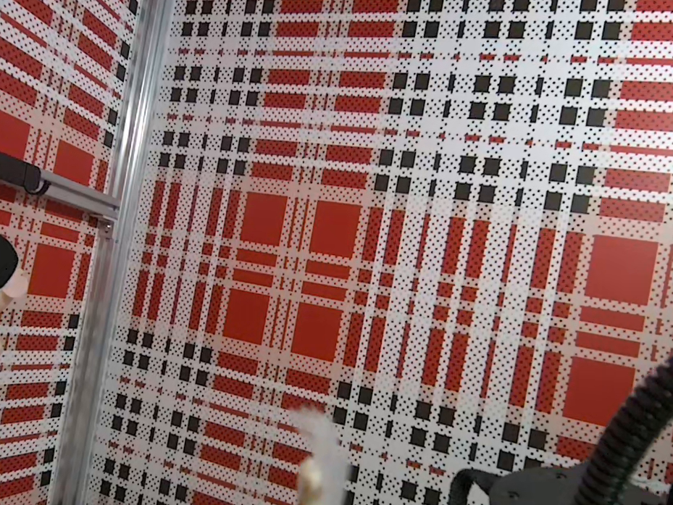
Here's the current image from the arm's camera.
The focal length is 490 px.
**Between the spot at column 395, row 424 and the spot at column 522, row 386, what's the distance (cm)? Leave out the unit.**
16.6

**Depth of the spot at column 417, row 3 from the viewer (cm)? Leave out the unit.**
73.0

**how far is it the spot at column 232, row 22 to the spot at column 417, row 3
Answer in cm. Leave out the unit.**
28.6

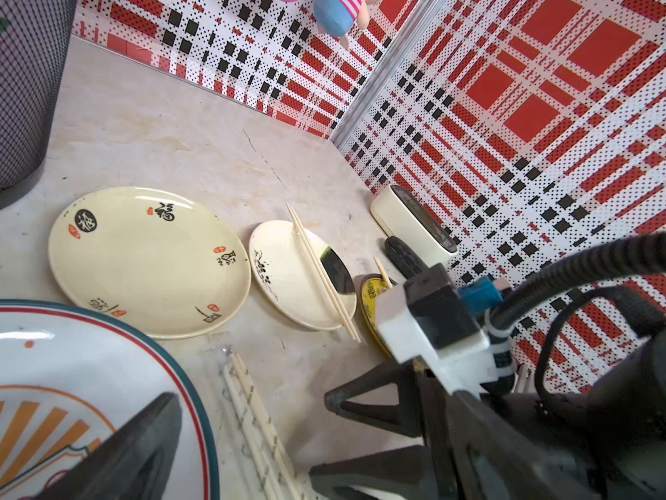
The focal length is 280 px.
**Between the spot at column 529, row 458 and the spot at column 317, row 264, what's the distance (cm)? Leave out the unit.**
29.9

**Depth of the spot at column 112, row 250 from the viewer (cm)? Leave out the unit.**
21.1

**how far is it the spot at column 393, row 26 to the spot at column 112, row 250
Answer in cm. Leave out the unit.**
79.3

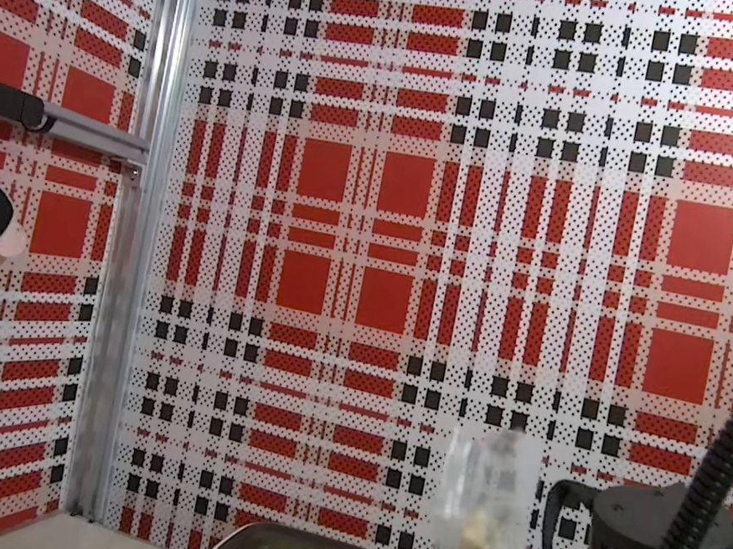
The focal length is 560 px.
**Between the spot at column 178, row 287 and the spot at column 669, row 178, what's the distance (cm)? Leave out the unit.**
64.6

**Depth of the spot at column 669, row 178 from the viewer (cm)? Leave out the unit.**
60.3

**how far is it the spot at column 500, row 86 to the spot at column 373, row 79
Answer in cm. Leave out the unit.**
16.6

